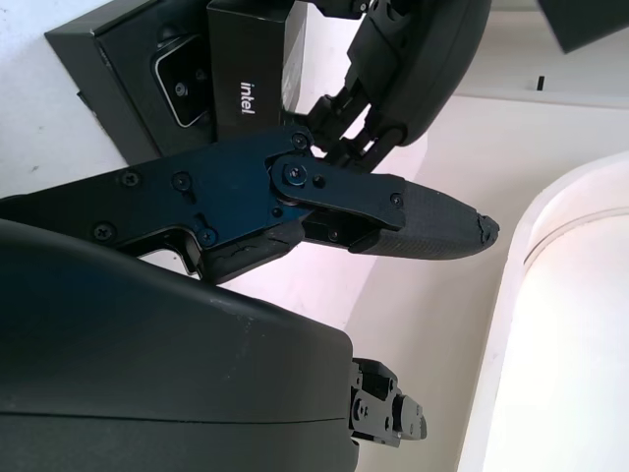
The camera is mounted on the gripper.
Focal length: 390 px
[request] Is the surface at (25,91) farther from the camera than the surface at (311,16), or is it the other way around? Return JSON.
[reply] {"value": "surface at (311,16)"}
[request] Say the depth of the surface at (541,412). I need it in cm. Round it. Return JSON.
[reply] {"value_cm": 68}
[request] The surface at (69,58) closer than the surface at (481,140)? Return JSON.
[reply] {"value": true}
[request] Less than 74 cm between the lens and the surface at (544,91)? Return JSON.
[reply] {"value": false}
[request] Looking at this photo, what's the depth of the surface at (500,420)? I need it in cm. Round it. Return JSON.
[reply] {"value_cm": 69}
